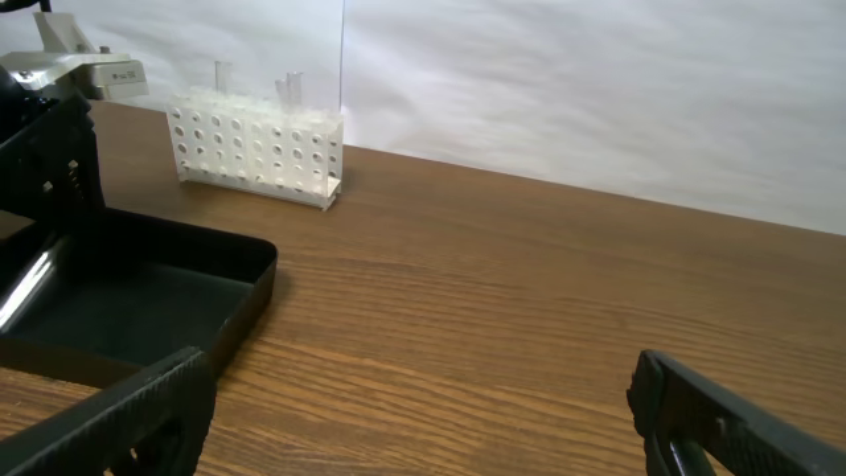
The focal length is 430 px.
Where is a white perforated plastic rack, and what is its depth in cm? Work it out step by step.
Pixel: (254, 146)
Endpoints: (171, 129), (341, 163)
Size in pixels = sqrt((341 - 171)^2 + (163 - 129)^2) = 173 px
Real size ≈ 18.7 cm
Distance = focal length * real size / size in pixels = 430 * 18.7 / 173 = 46.5 cm
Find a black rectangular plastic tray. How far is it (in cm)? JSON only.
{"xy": [156, 286], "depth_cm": 35.0}
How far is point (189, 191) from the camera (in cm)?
48.1
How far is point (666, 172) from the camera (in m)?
0.599
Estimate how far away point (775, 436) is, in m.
0.066
